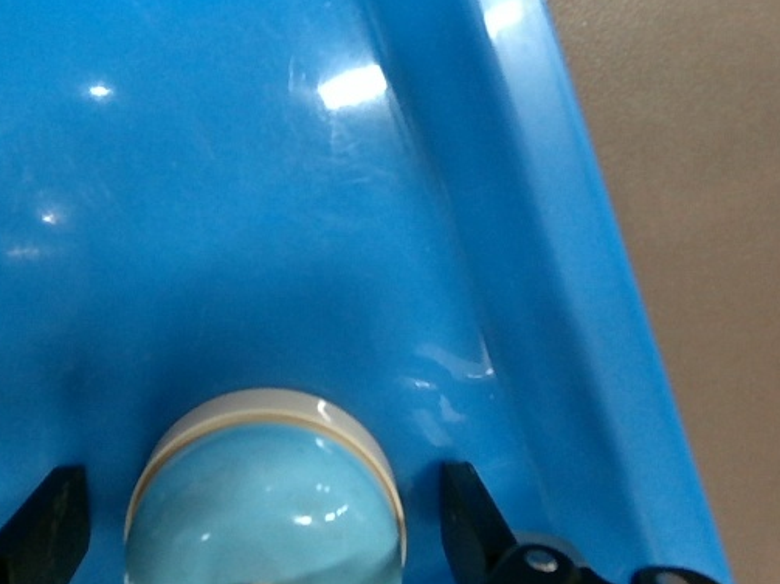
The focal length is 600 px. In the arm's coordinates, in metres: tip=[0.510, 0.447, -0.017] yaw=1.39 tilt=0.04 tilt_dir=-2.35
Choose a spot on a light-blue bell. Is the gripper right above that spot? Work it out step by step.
Light-blue bell: pixel (264, 518)
Going straight down, the gripper lands at: (263, 474)
Error right in the picture ≈ 0.005 m
Error up in the picture ≈ 0.013 m, ignoring height (the point only appears below the landing spot because of the viewpoint)
Picture right, in the arm's axes = (cos(yaw), sin(yaw)) = (cos(1.39), sin(1.39)) = (0.180, 0.984)
Picture up, in the arm's axes = (-sin(yaw), cos(yaw)) = (-0.984, 0.180)
Move = error right × picture right + error up × picture up = 0.005 × (0.180, 0.984) + 0.013 × (-0.984, 0.180) = (-0.012, 0.007) m
Target = tip + move = (0.510, 0.447) + (-0.012, 0.007) = (0.498, 0.454) m
Length of the move = √((-0.012)² + 0.007²) = 0.014 m
Lined up (within 0.02 m)? 0.014 < 0.02, so yes
